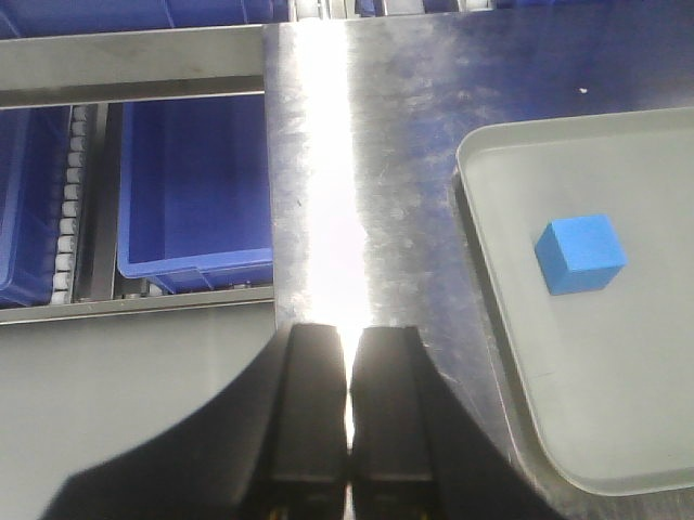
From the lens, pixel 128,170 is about 85.0cm away.
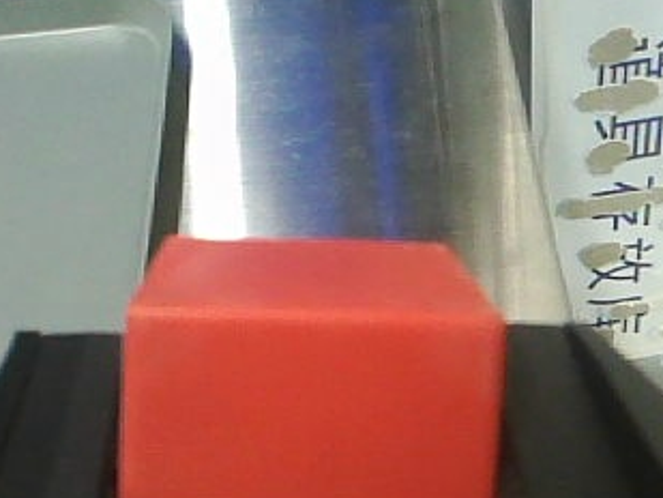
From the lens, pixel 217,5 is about 44.6cm away.
